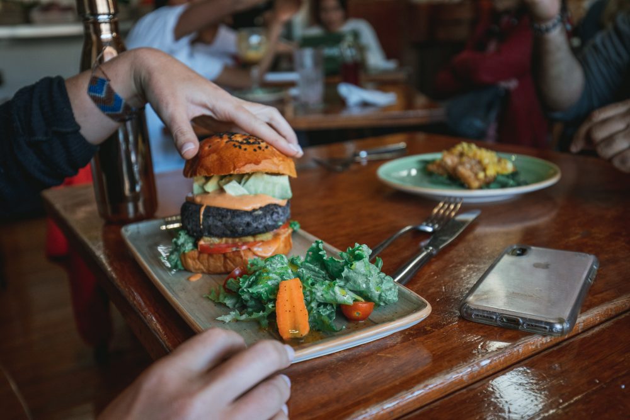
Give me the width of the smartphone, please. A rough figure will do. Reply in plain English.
The smartphone has a width of 3 inches.

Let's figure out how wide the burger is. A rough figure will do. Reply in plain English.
To grasp the burger, the gripper must open about 4 inches.

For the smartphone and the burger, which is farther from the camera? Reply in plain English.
Depth comparison of the smartphone and the burger: the farther is the burger.

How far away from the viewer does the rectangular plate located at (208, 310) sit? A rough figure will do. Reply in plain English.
The estimated depth of the rectangular plate located at (208, 310) from the camera is 25 inches.

